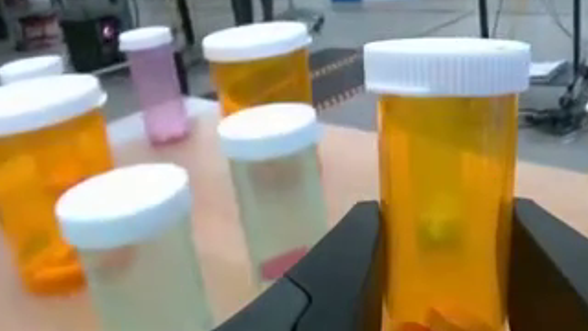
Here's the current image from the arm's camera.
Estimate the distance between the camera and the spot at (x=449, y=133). About 8.6 cm
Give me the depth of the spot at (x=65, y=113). About 20.2 cm
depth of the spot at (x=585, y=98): About 241.7 cm
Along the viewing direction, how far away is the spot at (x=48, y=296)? About 22.5 cm
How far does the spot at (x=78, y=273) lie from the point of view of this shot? About 22.1 cm
